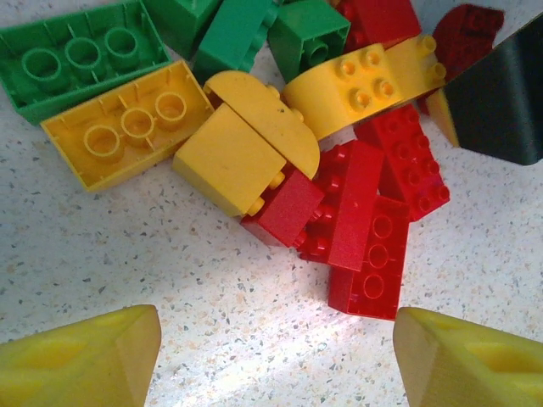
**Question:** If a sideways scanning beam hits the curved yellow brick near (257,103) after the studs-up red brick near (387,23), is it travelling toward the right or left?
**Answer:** left

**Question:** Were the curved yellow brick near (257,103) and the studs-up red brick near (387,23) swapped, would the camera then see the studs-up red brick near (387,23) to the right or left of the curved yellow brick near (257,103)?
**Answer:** left

